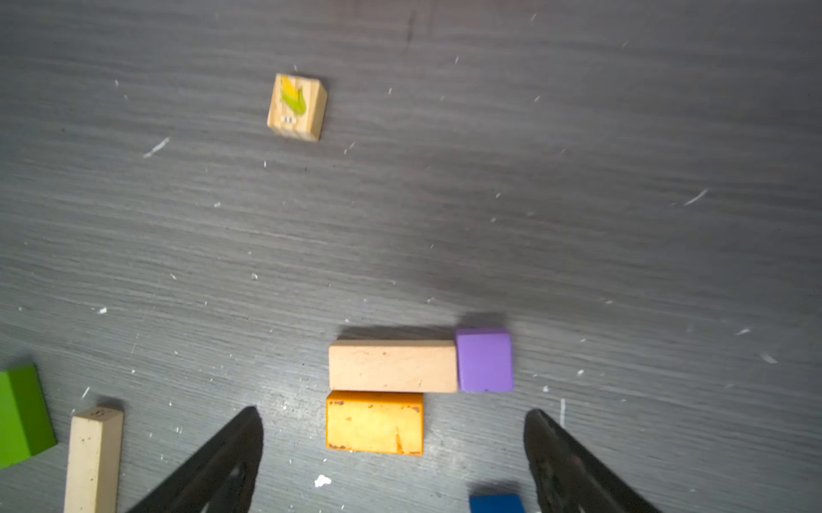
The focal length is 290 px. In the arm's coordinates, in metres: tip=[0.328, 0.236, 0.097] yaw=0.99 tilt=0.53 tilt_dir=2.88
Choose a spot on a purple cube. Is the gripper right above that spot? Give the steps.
Purple cube: pixel (483, 346)
Where the gripper would land: (414, 357)
Offset right in the picture ≈ 0.038 m
Offset up in the picture ≈ 0.007 m
Picture right, in the arm's axes = (cos(yaw), sin(yaw)) = (cos(0.99), sin(0.99)) = (0.549, 0.836)
Picture up, in the arm's axes = (-sin(yaw), cos(yaw)) = (-0.836, 0.549)
Move = offset right × picture right + offset up × picture up = 0.038 × (0.549, 0.836) + 0.007 × (-0.836, 0.549) = (0.015, 0.036) m
Goal = tip + move = (0.328, 0.236) + (0.015, 0.036) = (0.343, 0.272) m
Length of the move = √(0.015² + 0.036²) = 0.039 m
Lined up (within 0.02 m)? 0.039 ≥ 0.02, so no
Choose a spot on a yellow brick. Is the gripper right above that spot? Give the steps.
Yellow brick: pixel (372, 421)
Where the gripper would land: (414, 357)
Offset right in the picture ≈ -0.025 m
Offset up in the picture ≈ -0.035 m
Picture right, in the arm's axes = (cos(yaw), sin(yaw)) = (cos(0.99), sin(0.99)) = (0.549, 0.836)
Picture up, in the arm's axes = (-sin(yaw), cos(yaw)) = (-0.836, 0.549)
Move = offset right × picture right + offset up × picture up = -0.025 × (0.549, 0.836) + (-0.035) × (-0.836, 0.549) = (0.016, -0.040) m
Goal = tip + move = (0.328, 0.236) + (0.016, -0.040) = (0.344, 0.196) m
Length of the move = √(0.016² + (-0.040)²) = 0.043 m
Lined up (within 0.02 m)? 0.043 ≥ 0.02, so no
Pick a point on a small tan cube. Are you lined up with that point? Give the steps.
Small tan cube: pixel (301, 97)
Where the gripper would land: (414, 357)
Offset right in the picture ≈ -0.069 m
Offset up in the picture ≈ 0.146 m
Picture right, in the arm's axes = (cos(yaw), sin(yaw)) = (cos(0.99), sin(0.99)) = (0.549, 0.836)
Picture up, in the arm's axes = (-sin(yaw), cos(yaw)) = (-0.836, 0.549)
Move = offset right × picture right + offset up × picture up = -0.069 × (0.549, 0.836) + 0.146 × (-0.836, 0.549) = (-0.160, 0.022) m
Goal = tip + move = (0.328, 0.236) + (-0.160, 0.022) = (0.168, 0.258) m
Length of the move = √((-0.160)² + 0.022²) = 0.162 m
Lined up (within 0.02 m)? 0.162 ≥ 0.02, so no
